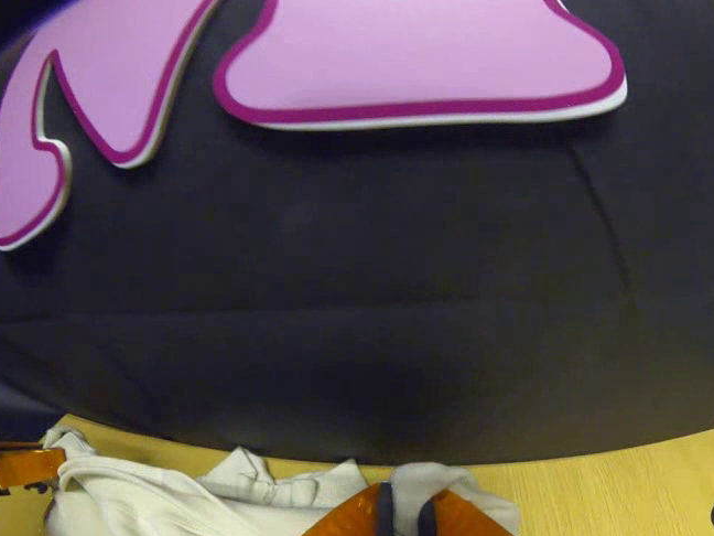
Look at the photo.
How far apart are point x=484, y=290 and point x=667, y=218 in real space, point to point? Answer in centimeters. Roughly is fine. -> 11 cm.
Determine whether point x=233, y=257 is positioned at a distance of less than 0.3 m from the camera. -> Yes.
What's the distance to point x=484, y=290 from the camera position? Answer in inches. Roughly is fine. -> 7 in.
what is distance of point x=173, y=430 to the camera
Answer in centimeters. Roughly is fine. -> 32 cm.
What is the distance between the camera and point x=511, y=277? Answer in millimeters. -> 162 mm.
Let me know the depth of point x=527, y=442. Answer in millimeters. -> 244 mm.
